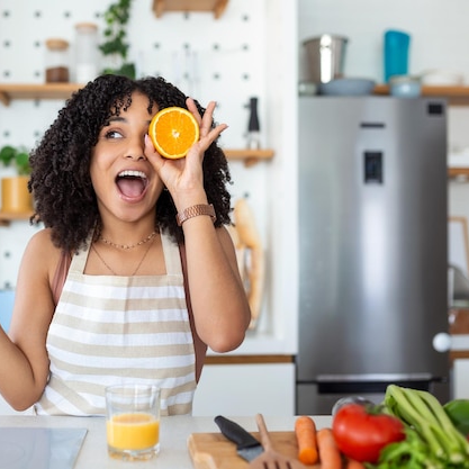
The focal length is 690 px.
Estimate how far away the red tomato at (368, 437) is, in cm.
89.8
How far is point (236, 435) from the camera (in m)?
1.058
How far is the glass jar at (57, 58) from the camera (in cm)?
309.8
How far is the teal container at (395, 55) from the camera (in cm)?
334.2
